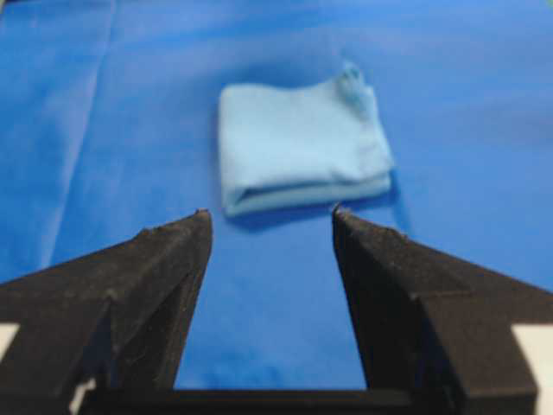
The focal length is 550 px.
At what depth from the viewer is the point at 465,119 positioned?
0.50 m

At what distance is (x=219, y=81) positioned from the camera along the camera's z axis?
1.922ft

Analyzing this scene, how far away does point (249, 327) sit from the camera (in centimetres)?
38.0

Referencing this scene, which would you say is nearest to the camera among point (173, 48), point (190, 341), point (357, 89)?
point (190, 341)

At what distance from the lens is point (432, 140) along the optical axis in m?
0.48

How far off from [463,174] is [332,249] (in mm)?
131

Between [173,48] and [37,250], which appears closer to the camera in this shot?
[37,250]

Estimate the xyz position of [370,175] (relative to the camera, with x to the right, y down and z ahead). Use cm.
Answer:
(8.3, -2.3, 44.0)

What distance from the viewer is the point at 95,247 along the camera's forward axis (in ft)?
1.47

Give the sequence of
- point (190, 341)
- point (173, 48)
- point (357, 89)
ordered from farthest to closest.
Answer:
point (173, 48)
point (357, 89)
point (190, 341)

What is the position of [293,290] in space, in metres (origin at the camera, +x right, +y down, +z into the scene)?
(0.019, 0.062, 0.397)

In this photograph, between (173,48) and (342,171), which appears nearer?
(342,171)

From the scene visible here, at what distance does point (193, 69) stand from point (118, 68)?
0.297 ft

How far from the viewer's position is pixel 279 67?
590 mm

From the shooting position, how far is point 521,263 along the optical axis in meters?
0.39

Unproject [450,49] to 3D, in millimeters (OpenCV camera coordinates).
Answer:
(192, -161, 572)

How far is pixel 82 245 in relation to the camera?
0.45 meters

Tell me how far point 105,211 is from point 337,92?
23.8cm

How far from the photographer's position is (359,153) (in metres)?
0.46

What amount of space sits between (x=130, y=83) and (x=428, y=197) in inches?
13.75

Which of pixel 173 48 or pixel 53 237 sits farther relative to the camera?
pixel 173 48

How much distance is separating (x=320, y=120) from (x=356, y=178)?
0.277 ft

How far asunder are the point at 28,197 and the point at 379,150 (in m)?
0.32
